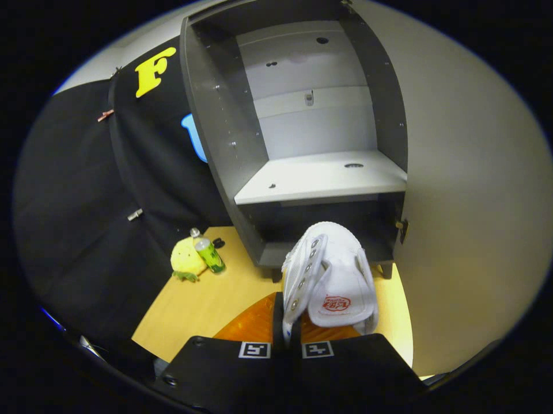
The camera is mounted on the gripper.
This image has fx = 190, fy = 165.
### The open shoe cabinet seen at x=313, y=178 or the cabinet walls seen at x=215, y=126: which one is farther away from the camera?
open shoe cabinet

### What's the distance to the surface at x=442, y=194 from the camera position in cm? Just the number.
16.3

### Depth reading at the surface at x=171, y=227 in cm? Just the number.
91.7

